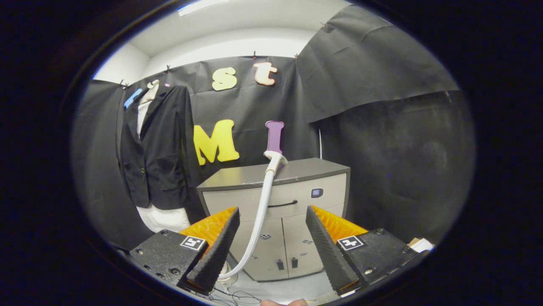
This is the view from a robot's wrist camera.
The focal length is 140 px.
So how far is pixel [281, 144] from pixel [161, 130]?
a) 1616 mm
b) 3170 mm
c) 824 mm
c) 824 mm
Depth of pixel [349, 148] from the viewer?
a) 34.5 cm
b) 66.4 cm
b) 66.4 cm
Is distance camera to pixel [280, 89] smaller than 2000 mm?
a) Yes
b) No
a) Yes
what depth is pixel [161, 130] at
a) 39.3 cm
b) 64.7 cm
a) 39.3 cm
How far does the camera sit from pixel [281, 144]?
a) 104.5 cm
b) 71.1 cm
a) 104.5 cm
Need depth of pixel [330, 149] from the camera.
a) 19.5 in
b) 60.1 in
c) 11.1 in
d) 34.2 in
d) 34.2 in
